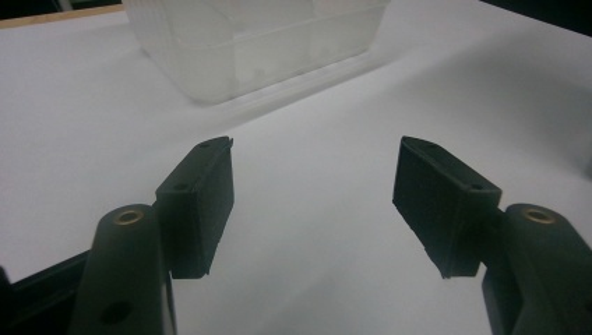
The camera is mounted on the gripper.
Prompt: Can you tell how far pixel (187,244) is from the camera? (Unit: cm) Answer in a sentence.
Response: The z-distance from the camera to pixel (187,244) is 7.4 centimetres.

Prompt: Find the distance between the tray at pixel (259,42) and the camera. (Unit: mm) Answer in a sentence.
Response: The range from the camera to the tray at pixel (259,42) is 226 millimetres.

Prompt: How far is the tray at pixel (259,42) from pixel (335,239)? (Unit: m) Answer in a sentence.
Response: The distance separating the tray at pixel (259,42) and pixel (335,239) is roughly 0.153 metres.

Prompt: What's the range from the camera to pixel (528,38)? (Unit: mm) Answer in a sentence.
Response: From the viewpoint of this photo, pixel (528,38) is 424 millimetres away.

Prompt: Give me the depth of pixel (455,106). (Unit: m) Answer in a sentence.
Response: In this image, the depth of pixel (455,106) is roughly 0.281 metres.

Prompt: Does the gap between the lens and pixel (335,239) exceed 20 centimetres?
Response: Nope

